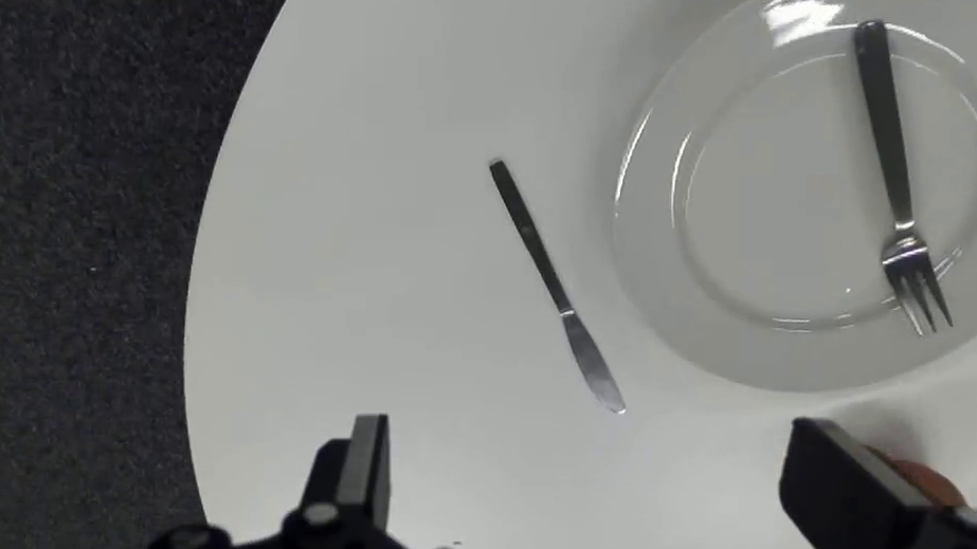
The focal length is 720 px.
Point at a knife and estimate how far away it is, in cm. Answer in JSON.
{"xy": [590, 359], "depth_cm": 50.7}
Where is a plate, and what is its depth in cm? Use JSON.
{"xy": [754, 221], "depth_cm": 44.5}
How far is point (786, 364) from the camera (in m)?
0.474
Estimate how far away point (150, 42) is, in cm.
115.3
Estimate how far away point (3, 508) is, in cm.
166.1
